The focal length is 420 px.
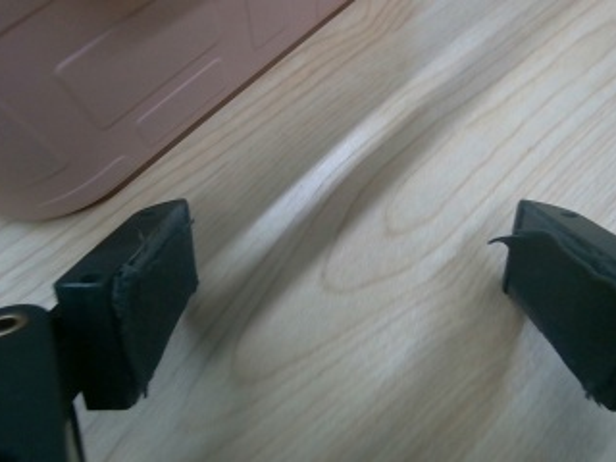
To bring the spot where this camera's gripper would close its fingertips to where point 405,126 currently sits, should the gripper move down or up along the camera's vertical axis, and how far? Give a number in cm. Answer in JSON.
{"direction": "up", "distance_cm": 3.7}

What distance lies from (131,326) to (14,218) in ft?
0.199

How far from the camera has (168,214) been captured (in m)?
0.084

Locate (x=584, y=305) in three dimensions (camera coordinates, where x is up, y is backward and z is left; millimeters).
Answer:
(-12, -67, -45)

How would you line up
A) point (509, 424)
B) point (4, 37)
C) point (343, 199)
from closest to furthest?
1. point (4, 37)
2. point (509, 424)
3. point (343, 199)

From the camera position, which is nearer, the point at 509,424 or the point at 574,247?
the point at 574,247

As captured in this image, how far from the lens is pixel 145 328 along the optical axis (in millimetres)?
70

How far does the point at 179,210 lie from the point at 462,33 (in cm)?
10.2

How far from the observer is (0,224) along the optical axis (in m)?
0.112

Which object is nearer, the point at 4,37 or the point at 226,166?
the point at 4,37

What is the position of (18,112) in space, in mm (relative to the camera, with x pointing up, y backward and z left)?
(21, -75, 52)

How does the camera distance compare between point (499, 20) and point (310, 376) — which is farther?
point (499, 20)

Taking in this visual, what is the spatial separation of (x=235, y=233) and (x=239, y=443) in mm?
49

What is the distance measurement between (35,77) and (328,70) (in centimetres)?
7.7

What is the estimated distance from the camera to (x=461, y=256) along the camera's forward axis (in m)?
0.103

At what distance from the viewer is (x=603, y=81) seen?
0.120m

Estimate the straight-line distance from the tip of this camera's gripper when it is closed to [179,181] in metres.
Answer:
0.052

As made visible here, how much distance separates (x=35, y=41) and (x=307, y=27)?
0.252ft

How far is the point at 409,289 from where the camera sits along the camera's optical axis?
0.332ft

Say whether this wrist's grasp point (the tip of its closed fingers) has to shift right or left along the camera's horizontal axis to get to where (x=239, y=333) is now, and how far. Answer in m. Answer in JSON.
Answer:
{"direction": "left", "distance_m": 0.029}

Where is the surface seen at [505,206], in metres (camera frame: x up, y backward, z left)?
(0.006, -0.107, -0.052)

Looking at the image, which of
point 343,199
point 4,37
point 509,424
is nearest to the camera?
point 4,37

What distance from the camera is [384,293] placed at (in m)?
0.101

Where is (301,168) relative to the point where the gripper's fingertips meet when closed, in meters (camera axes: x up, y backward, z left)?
(0.025, -0.001, 0.015)

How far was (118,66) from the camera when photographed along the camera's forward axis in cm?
8.4

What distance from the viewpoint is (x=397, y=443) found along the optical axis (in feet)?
0.293
